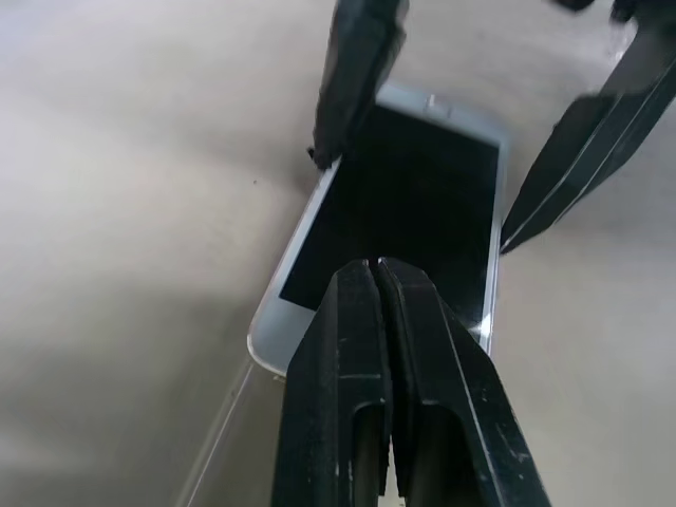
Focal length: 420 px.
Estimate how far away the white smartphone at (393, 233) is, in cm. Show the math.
Actual size: about 6.0 cm
Endpoints: (298, 225), (498, 242)
Size in the image = sqrt((498 - 298)^2 + (242 - 225)^2) = 201 px
Depth = focal length * actual size / size in the image = 420 * 6.0 / 201 = 12.5 cm
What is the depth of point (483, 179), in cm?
14.0
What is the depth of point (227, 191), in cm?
13.5
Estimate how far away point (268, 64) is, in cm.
17.3
